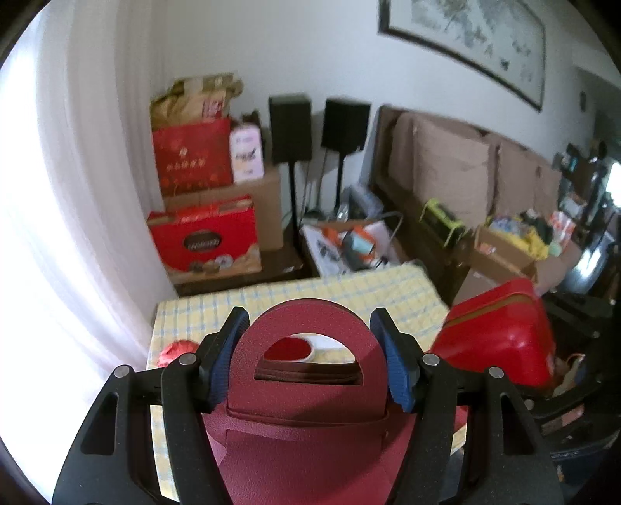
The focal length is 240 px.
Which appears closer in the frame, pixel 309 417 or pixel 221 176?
pixel 309 417

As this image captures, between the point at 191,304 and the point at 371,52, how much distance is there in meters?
1.209

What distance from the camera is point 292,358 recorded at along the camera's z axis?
353 mm

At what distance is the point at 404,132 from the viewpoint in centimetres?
92.4

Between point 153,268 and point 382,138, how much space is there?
1093 mm

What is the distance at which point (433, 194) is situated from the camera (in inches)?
35.58

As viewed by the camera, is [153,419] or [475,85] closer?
[153,419]

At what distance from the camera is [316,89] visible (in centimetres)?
88.7

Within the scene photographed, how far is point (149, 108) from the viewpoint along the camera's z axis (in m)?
0.456

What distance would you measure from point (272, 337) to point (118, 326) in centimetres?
44.6

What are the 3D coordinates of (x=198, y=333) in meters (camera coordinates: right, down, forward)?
(-0.208, 0.158, 0.401)

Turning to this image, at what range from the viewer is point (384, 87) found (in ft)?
3.021

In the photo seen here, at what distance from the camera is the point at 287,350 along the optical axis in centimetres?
36.3

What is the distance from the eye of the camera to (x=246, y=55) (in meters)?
0.717

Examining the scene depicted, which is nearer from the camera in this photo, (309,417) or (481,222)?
(309,417)

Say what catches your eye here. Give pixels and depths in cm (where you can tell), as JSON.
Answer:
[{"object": "yellow checked tablecloth", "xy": [349, 299], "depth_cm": 48.2}, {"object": "red case", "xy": [500, 333], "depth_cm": 9.9}, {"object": "crinkled red wrapper", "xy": [174, 351]}, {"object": "dark red bag", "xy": [306, 427], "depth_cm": 7.5}]

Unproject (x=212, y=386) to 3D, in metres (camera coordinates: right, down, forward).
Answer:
(-0.033, 0.047, 0.068)

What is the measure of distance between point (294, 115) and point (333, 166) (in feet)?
1.562
